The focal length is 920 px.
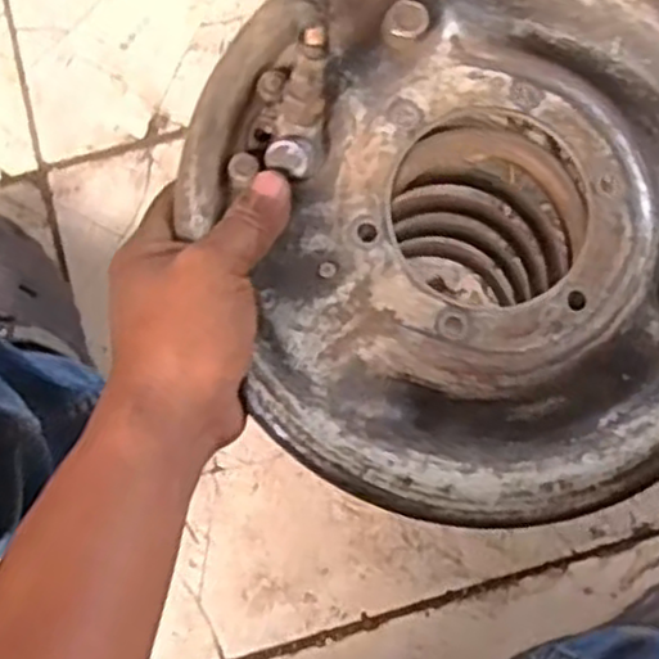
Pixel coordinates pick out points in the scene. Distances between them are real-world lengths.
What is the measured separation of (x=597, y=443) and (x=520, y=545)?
1.003 feet

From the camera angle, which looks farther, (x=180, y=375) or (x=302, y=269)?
(x=302, y=269)

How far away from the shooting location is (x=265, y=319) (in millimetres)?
410

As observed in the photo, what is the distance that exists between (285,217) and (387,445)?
110mm

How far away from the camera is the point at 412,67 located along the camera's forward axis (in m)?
0.42

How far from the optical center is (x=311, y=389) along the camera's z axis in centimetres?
40.7

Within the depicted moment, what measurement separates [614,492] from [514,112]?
0.582ft

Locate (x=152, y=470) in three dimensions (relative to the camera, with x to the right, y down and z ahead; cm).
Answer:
(-6.7, 5.3, 35.9)

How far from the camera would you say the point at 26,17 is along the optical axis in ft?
2.59

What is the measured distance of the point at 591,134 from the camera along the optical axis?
16.48 inches

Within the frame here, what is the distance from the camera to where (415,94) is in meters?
0.42

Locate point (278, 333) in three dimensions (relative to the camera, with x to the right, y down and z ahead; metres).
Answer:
(-0.022, 0.002, 0.410)

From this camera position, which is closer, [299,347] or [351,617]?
[299,347]

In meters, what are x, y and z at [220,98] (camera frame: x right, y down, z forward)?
(-0.049, -0.103, 0.411)

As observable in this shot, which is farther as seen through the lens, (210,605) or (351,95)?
(210,605)

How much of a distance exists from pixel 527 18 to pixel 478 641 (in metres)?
0.45

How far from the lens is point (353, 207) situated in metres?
0.42

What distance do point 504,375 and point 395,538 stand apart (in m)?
0.31

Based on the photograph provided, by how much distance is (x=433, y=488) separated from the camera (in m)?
0.39

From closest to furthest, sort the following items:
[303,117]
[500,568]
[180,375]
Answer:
[180,375] → [303,117] → [500,568]

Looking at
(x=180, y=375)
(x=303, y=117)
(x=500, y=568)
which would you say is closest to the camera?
(x=180, y=375)

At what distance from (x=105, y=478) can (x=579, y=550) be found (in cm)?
44.6

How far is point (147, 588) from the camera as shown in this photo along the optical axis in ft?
1.16
